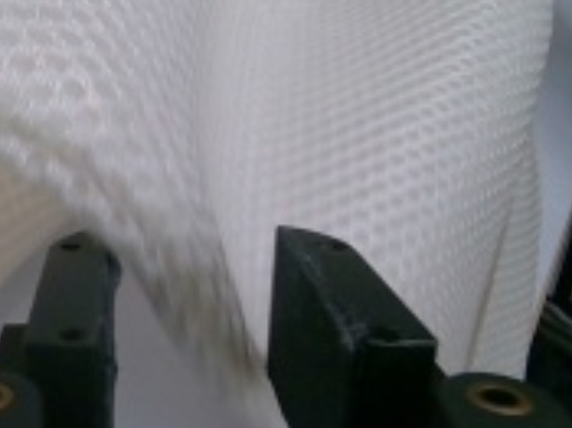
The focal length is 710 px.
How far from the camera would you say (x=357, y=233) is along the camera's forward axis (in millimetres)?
179

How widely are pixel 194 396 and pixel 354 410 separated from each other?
120mm

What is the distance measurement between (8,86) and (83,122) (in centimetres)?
1.3

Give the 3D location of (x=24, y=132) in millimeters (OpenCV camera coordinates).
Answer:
(-37, -12, 98)

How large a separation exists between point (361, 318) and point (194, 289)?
0.158 ft

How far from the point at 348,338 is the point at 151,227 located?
0.148 ft

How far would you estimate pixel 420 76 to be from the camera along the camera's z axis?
0.219m

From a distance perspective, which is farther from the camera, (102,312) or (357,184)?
(357,184)

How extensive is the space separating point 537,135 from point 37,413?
0.346 meters

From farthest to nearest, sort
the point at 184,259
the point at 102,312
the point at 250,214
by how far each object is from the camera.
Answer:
1. the point at 250,214
2. the point at 184,259
3. the point at 102,312

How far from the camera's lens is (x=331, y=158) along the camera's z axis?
0.630ft

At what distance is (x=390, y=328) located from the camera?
8.6 centimetres

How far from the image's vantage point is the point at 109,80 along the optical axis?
0.378 ft

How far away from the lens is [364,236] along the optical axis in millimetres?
179

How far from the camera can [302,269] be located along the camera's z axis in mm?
103

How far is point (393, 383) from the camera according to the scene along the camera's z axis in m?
0.083

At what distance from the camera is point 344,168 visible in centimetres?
19.0

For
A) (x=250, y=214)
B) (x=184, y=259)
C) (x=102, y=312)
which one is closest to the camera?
(x=102, y=312)

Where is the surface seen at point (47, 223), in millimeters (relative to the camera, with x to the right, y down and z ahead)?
(-62, 2, 179)

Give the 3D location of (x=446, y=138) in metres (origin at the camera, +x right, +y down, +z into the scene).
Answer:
(0.041, -0.020, 0.208)

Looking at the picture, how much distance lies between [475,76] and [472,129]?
1.9 cm

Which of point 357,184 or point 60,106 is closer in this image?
point 60,106
